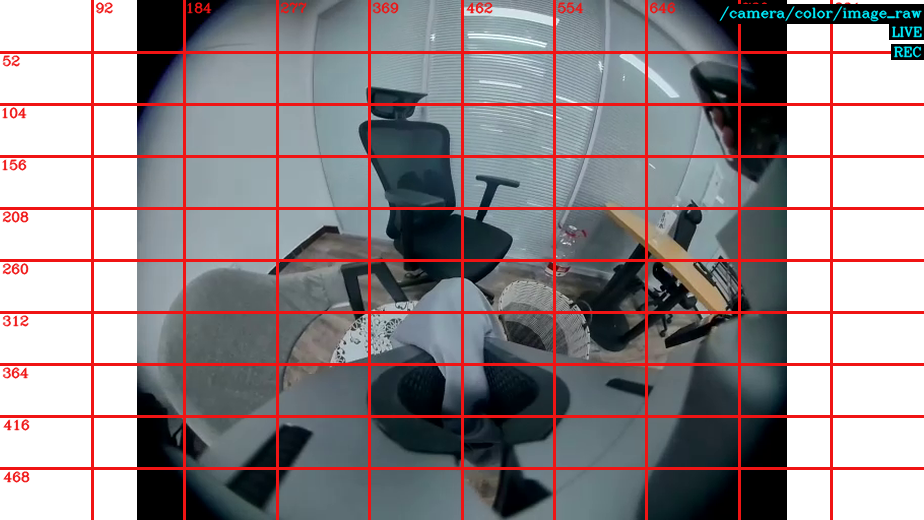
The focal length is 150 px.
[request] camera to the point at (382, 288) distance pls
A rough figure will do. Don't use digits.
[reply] One hundred three centimetres
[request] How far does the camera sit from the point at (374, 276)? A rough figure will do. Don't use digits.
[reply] One hundred eleven centimetres
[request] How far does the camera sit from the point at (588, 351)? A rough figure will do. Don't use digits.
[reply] Forty-two centimetres
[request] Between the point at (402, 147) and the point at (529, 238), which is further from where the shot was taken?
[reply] The point at (529, 238)
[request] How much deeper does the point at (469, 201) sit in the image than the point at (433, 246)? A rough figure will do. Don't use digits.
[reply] Forty-five centimetres
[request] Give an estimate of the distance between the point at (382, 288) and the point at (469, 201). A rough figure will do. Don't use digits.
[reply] Ninety-three centimetres
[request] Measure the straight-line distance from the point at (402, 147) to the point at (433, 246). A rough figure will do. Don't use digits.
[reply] Fifty-three centimetres
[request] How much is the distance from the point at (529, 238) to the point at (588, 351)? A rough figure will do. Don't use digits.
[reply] Ninety-nine centimetres
